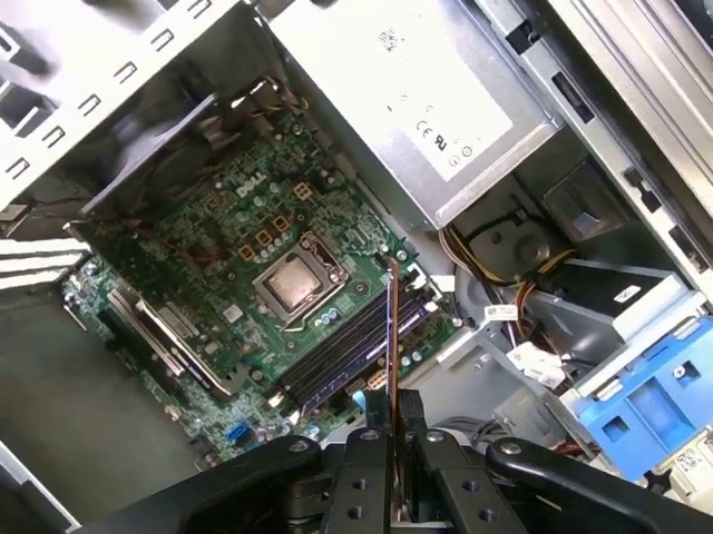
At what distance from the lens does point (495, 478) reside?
10.2 centimetres

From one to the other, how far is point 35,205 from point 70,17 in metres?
0.218

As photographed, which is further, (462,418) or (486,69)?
(462,418)

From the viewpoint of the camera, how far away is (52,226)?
0.912 feet

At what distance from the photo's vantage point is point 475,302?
37.7 centimetres

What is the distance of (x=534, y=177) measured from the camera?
0.335 m

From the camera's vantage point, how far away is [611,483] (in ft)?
0.296

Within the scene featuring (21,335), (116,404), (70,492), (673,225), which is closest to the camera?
(673,225)

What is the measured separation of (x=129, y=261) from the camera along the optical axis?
0.312 meters

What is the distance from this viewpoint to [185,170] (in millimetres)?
267

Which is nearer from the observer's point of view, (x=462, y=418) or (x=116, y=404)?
(x=116, y=404)

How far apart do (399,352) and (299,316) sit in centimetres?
8.7

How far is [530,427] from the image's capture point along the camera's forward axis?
0.332 meters

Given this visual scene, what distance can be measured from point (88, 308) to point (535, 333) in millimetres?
369

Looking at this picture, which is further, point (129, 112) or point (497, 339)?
point (497, 339)

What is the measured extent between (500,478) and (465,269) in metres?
0.281

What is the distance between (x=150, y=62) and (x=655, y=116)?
228 mm

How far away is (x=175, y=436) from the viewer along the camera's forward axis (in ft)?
1.192

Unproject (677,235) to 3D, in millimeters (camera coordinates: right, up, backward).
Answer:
(154, 18, -209)

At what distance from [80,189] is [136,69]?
0.233 ft

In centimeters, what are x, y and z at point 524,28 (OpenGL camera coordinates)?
(7.8, 11.4, -20.3)

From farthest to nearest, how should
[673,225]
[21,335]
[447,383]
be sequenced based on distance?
1. [447,383]
2. [21,335]
3. [673,225]

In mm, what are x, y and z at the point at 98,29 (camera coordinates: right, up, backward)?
(-208, 195, -350)
